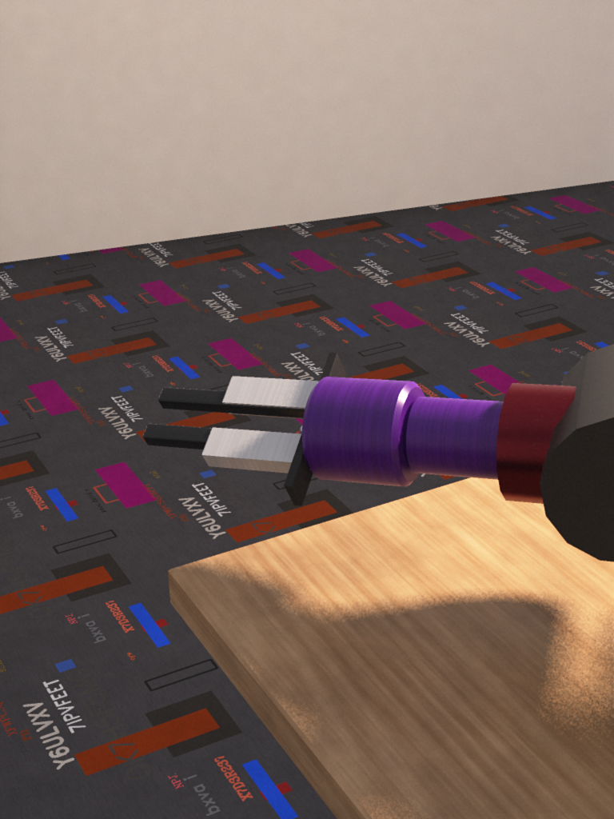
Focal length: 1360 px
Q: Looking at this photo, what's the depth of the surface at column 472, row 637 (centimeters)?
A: Maybe 82.7 cm.
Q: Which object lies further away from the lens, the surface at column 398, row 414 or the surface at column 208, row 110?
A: The surface at column 208, row 110 lies farther out.
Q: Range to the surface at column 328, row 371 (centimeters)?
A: I'd estimate 88.8 cm.
